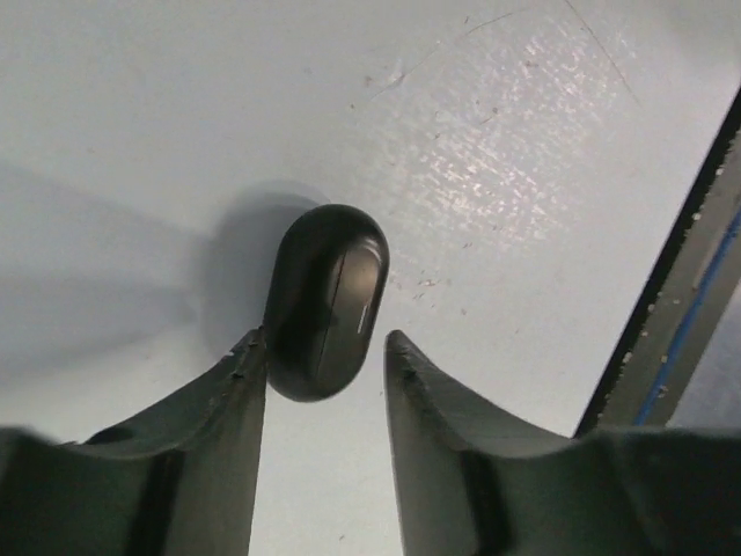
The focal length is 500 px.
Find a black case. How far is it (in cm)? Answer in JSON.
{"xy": [324, 295], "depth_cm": 14.9}
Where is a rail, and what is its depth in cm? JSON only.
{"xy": [706, 266], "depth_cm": 35.9}
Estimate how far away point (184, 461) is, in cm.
6.4
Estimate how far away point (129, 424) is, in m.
0.083
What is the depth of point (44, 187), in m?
0.123
